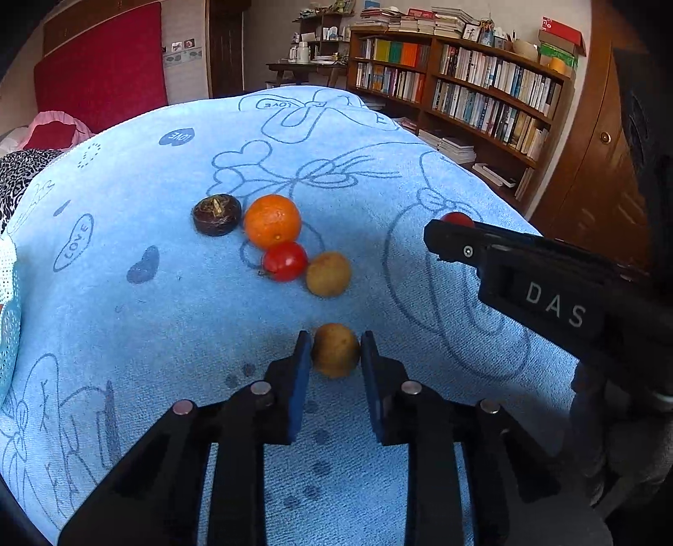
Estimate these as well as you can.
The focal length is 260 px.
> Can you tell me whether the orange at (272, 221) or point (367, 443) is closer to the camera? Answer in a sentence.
Of the two, the orange at (272, 221) and point (367, 443), the one nearest the camera is point (367, 443).
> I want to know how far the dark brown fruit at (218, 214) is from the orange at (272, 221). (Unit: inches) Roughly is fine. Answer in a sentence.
A string stretched from the dark brown fruit at (218, 214) to the orange at (272, 221) would measure 2 inches.
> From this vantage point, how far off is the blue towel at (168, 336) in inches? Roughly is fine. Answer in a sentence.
The picture puts the blue towel at (168, 336) at a depth of 5 inches.
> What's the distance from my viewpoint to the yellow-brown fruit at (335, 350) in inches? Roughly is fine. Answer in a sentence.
The yellow-brown fruit at (335, 350) has a depth from the camera of 5 inches.
